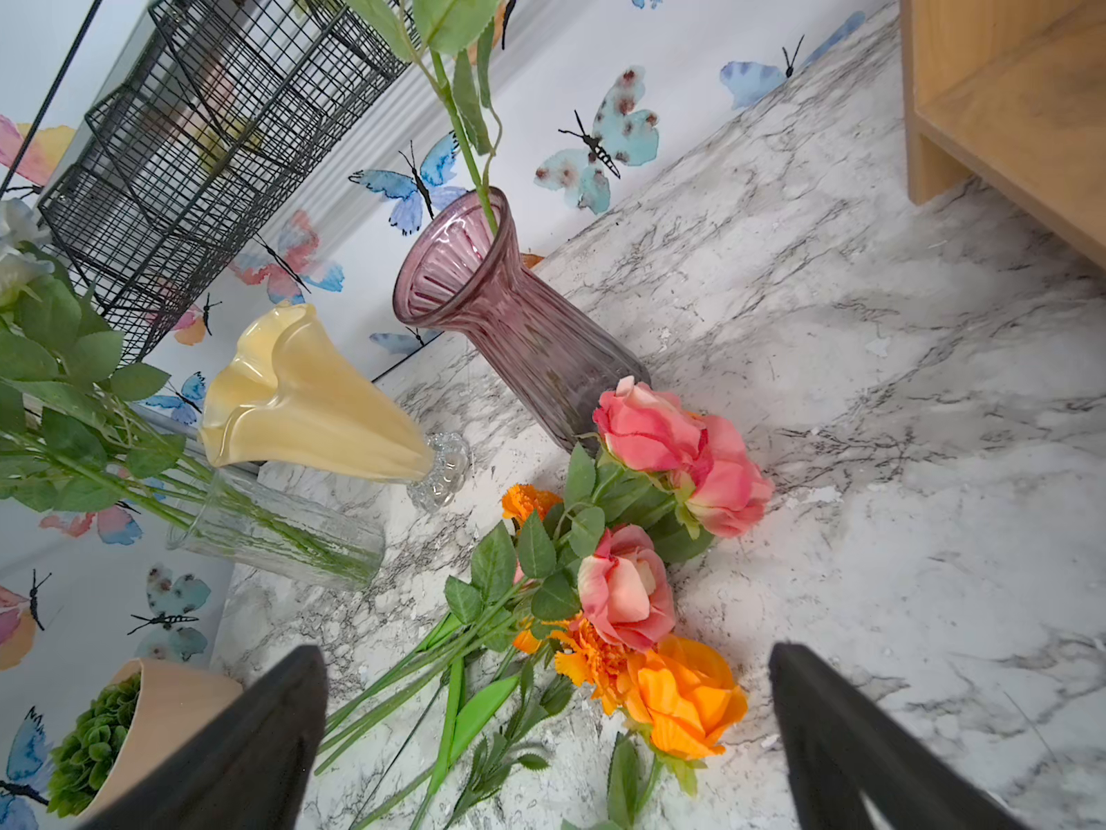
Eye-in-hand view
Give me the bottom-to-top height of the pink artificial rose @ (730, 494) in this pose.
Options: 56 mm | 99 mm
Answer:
56 mm
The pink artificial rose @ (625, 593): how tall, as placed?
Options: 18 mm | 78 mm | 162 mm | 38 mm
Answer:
78 mm
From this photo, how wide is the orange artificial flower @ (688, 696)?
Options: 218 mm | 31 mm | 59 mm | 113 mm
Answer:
59 mm
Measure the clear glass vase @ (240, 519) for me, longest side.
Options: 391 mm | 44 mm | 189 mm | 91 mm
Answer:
189 mm
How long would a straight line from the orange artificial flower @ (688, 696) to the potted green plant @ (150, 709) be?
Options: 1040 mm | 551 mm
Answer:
551 mm
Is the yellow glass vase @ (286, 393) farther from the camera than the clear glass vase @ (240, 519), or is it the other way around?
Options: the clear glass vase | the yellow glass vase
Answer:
the clear glass vase
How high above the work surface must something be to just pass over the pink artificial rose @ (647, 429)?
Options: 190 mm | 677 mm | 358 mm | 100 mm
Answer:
100 mm
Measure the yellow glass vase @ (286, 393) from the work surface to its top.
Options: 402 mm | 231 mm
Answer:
231 mm
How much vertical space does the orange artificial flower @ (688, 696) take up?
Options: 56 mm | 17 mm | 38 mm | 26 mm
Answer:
56 mm
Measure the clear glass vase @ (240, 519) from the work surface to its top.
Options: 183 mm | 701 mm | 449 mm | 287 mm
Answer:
183 mm
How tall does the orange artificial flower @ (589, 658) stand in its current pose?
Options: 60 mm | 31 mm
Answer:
60 mm
